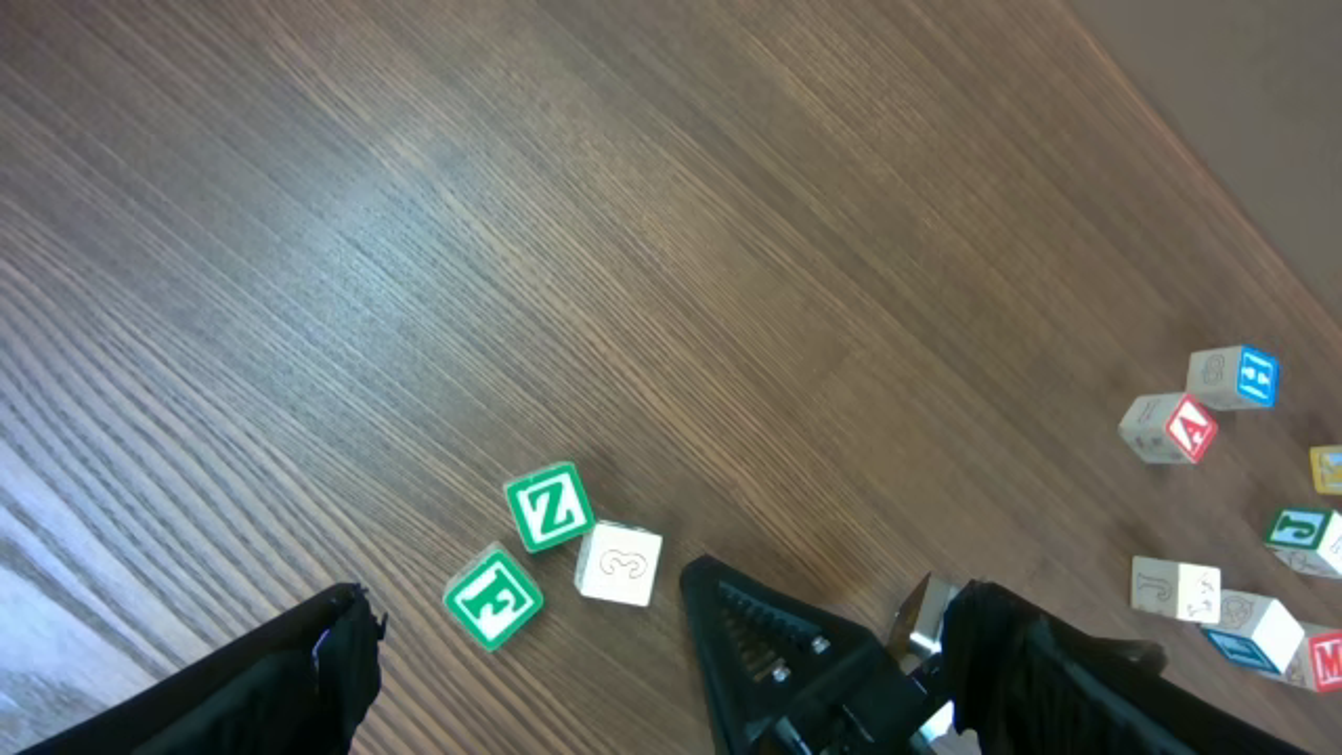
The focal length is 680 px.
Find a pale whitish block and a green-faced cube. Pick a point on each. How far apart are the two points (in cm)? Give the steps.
Pale whitish block: at (1177, 588), depth ≈ 36.4 cm
Green-faced cube: at (548, 495), depth ≈ 28.0 cm
Gap across the image ≈ 33.1 cm
Depth gap = 36.4 - 28.0 = 8.4 cm
Distance = sqrt(gap across the image^2 + depth gap^2) = sqrt(33.1^2 + 8.4^2) = 34.1 cm
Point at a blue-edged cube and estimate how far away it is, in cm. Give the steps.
Location: (1231, 374)
Opposite edges: (1232, 347), (1232, 410)
Size in the image = 410 - 347 = 63 px
Actual size ≈ 3.7 cm
Depth = focal length * actual size / size in the image = 680 * 3.7 / 63 = 39.9 cm
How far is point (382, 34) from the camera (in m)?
0.311
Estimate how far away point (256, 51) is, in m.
0.296
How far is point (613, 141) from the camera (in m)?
0.335
